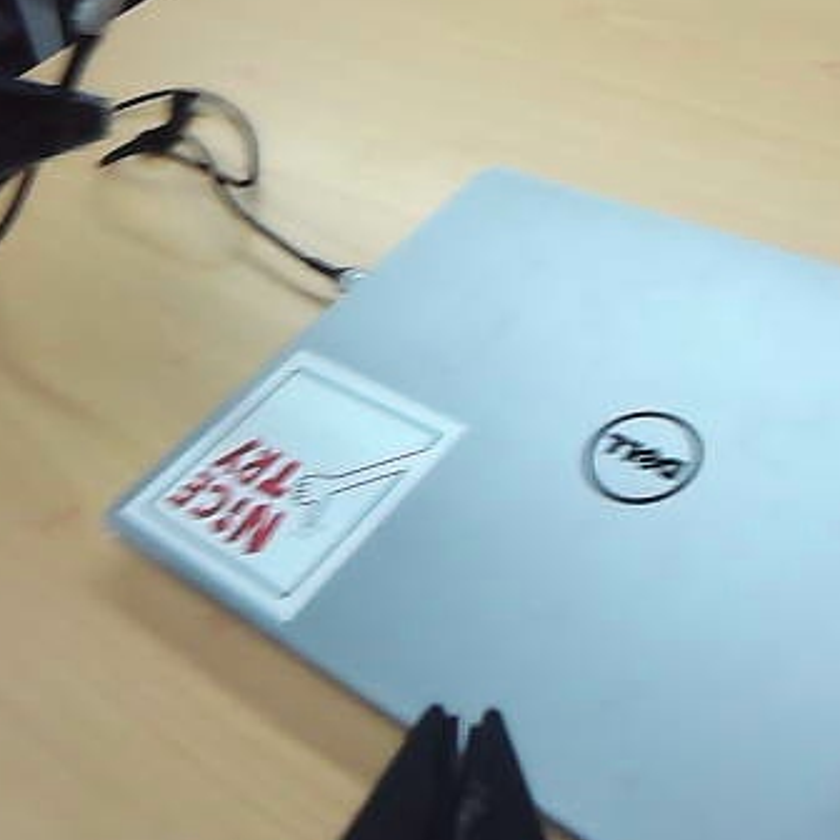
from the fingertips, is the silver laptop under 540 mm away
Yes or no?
Yes
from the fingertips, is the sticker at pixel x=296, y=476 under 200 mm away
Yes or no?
No
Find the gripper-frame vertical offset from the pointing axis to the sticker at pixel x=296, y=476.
Down 178 mm
